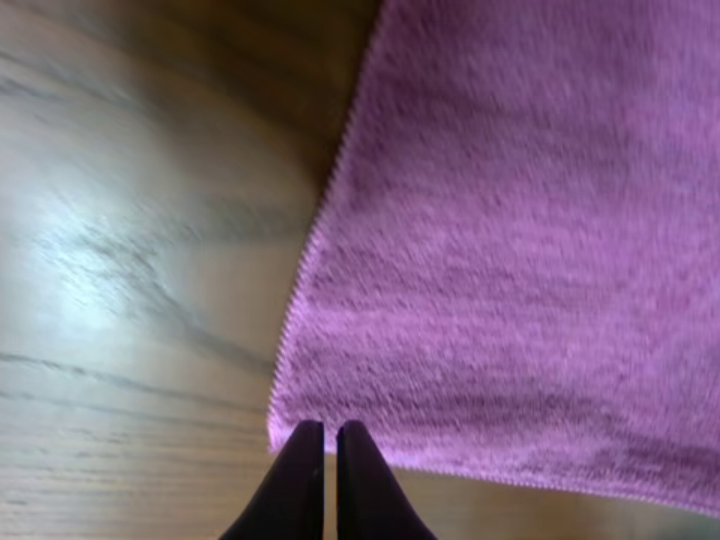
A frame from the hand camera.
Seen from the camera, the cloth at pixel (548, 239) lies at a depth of 14 centimetres.
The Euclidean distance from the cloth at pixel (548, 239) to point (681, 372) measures 10 centimetres.
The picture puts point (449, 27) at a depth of 11 centimetres.
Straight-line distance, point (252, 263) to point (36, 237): 5 centimetres.
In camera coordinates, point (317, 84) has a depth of 11 centimetres.
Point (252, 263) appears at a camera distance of 13 centimetres.
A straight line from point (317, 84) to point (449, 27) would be 3 centimetres long.
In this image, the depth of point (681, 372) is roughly 20 centimetres.
